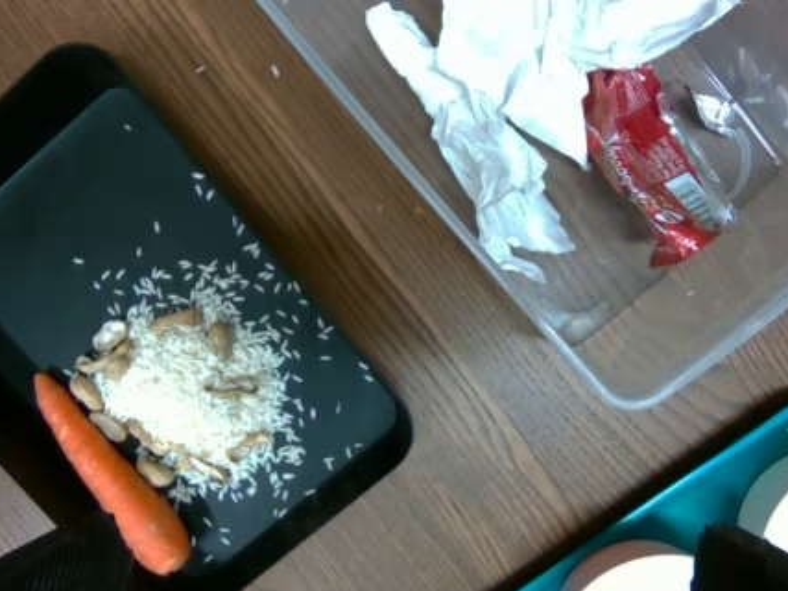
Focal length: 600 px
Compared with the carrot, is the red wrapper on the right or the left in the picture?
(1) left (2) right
2
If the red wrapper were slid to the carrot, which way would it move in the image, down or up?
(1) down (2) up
1
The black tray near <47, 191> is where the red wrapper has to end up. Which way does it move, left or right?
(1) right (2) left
2
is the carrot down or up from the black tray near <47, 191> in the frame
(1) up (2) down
2
